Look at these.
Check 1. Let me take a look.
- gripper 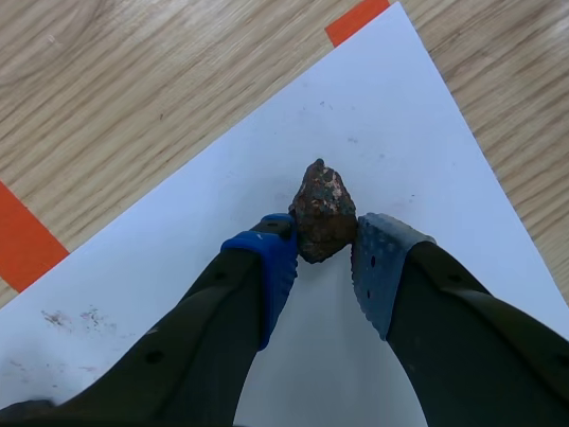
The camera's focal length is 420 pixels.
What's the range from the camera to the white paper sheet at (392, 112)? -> 122 mm.
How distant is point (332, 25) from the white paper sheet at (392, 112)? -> 29 mm.
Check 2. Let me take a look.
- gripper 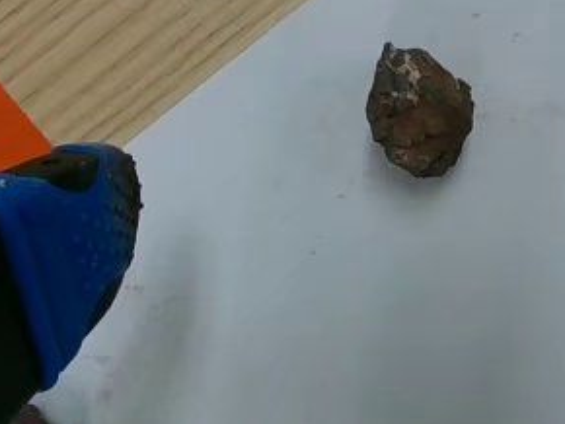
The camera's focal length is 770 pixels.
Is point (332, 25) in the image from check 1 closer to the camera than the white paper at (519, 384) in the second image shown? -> Yes.
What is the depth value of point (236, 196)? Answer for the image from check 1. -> 122 mm.
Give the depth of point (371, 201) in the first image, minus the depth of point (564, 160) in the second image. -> -33 mm.
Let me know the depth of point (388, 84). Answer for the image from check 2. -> 140 mm.
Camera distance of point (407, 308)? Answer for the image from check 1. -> 111 mm.
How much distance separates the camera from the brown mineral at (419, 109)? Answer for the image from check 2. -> 139 mm.
